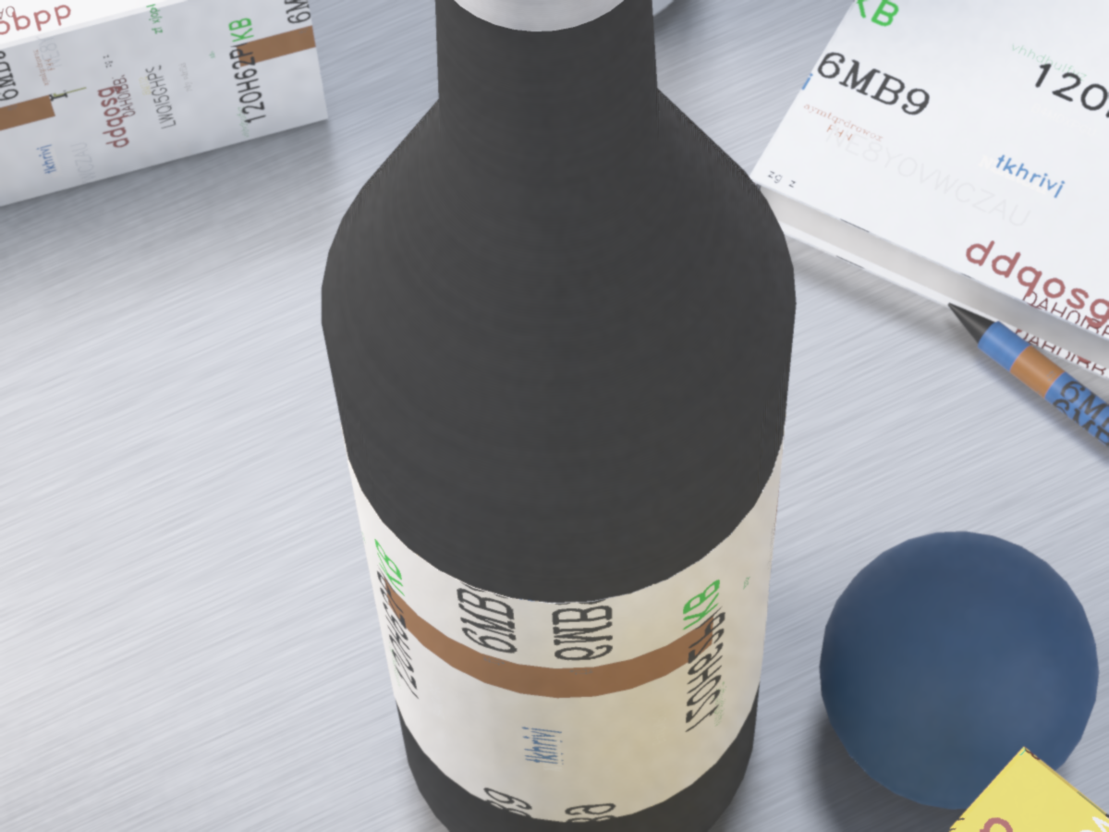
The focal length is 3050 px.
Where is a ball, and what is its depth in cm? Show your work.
Position in the image: (956, 666)
Edges: (829, 720), (1084, 610)
Apparent size = sqrt((1084 - 829)^2 + (720 - 610)^2) = 278 px
Real size ≈ 5.6 cm
Depth = focal length * real size / apparent size = 3050 * 5.6 / 278 = 61.4 cm
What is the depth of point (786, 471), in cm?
67.8
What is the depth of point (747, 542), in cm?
52.0
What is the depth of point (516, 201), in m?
0.431
